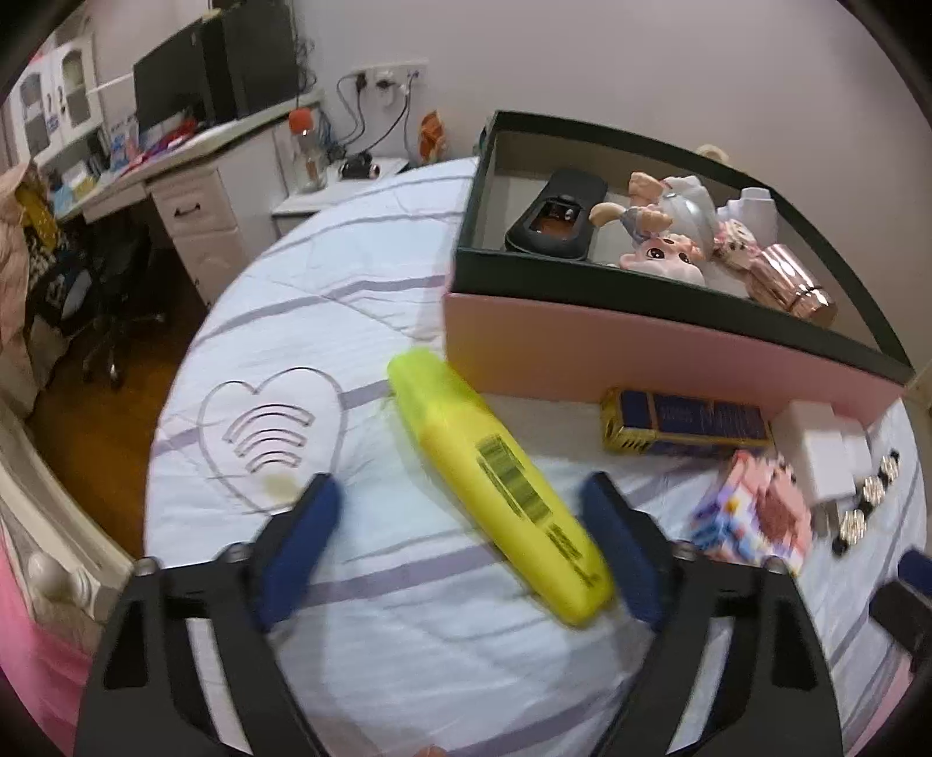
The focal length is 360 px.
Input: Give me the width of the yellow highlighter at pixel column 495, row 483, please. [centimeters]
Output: 2.5cm
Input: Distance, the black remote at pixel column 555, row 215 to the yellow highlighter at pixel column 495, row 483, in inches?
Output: 6.9in
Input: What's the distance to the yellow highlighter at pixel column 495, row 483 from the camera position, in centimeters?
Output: 9.8cm
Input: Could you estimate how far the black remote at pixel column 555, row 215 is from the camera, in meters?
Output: 0.201m
